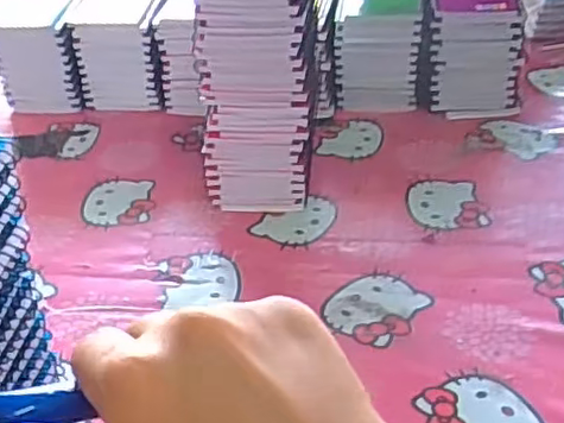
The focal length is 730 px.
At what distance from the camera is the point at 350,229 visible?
2.253ft

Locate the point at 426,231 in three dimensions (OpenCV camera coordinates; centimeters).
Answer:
(13.3, 1.9, 68.4)

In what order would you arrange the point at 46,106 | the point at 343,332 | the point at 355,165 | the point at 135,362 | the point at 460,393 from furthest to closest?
1. the point at 46,106
2. the point at 355,165
3. the point at 343,332
4. the point at 460,393
5. the point at 135,362

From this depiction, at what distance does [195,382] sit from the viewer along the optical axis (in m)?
0.181

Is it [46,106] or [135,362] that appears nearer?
[135,362]

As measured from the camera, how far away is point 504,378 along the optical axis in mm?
539

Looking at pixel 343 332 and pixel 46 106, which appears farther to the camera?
pixel 46 106

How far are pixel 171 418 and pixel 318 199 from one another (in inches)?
22.03

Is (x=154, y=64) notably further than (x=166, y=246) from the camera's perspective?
Yes

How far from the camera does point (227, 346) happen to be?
0.627ft

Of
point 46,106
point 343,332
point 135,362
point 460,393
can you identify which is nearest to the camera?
point 135,362

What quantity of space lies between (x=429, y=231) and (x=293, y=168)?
0.453 ft

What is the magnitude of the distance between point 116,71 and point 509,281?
0.506 metres

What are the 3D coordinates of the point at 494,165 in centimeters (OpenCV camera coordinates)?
(21.7, -4.6, 76.8)

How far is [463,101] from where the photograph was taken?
84.4 centimetres

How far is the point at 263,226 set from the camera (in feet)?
2.286

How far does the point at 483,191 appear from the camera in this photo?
2.400ft

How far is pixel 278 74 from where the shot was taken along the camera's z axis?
2.095 ft

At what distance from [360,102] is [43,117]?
1.253 ft

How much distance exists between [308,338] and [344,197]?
524 millimetres

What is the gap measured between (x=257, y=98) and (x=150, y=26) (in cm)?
24.3

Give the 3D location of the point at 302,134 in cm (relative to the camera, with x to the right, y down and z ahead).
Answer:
(1.8, -6.9, 67.2)

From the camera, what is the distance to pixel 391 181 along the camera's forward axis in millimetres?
753
